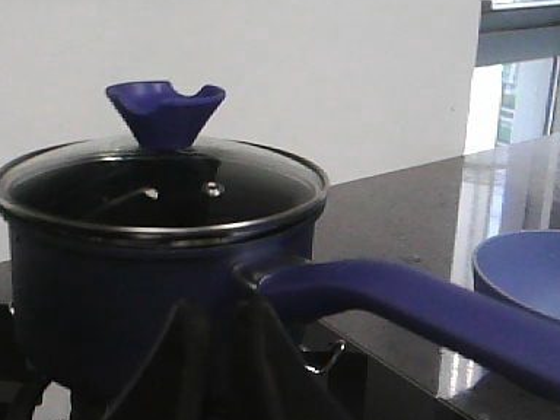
The surface at (293, 120) appears at a camera distance of 74.7 cm.
From the lens, the surface at (356, 94) is about 79.2 cm away.
As far as I can tell, the surface at (479, 328) is 23.9 cm from the camera.
Looking through the camera, the surface at (178, 286) is about 30.6 cm away.
The surface at (258, 355) is at a depth of 9.4 cm.
